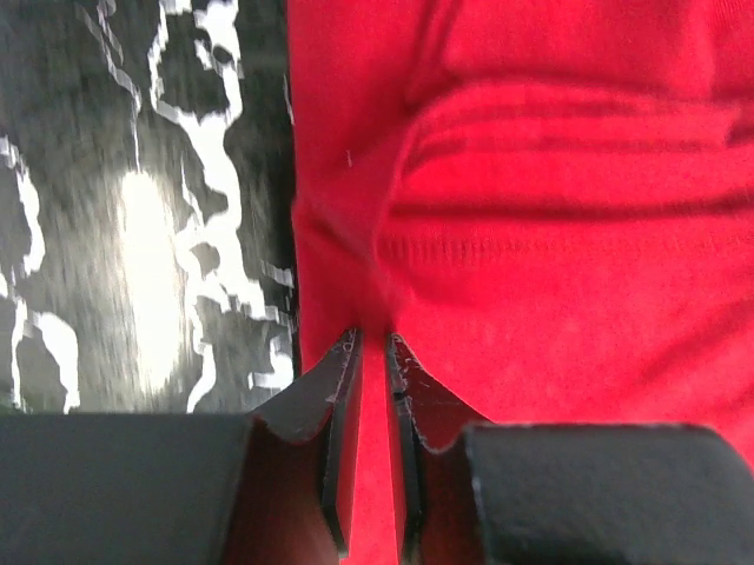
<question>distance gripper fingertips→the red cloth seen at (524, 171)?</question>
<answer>7.4 centimeters.</answer>
